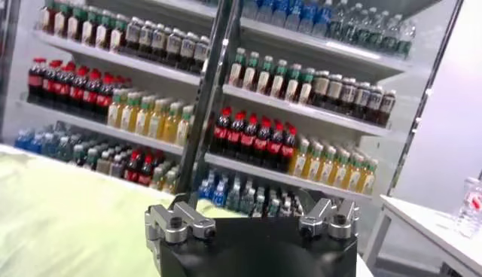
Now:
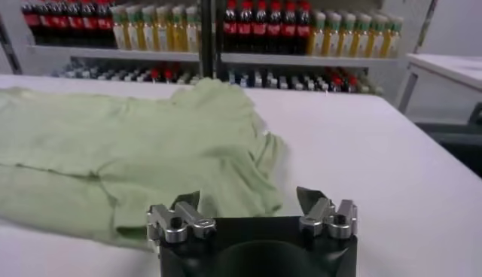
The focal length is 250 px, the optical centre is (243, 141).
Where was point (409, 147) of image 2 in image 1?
out of view
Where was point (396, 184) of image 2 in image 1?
out of view
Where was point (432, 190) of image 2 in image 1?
out of view
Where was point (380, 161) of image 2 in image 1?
out of view
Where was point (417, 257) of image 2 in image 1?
out of view
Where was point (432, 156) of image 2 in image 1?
out of view
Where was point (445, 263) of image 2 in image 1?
out of view
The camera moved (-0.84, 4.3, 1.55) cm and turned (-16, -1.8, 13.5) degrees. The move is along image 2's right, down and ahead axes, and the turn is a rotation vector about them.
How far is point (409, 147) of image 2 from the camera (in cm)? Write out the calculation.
In image 1: out of view, so can't triangulate
Depth by eye ≈ 39.5 cm
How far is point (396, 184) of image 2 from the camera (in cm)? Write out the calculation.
In image 1: out of view, so can't triangulate
Depth by eye ≈ 31.6 cm
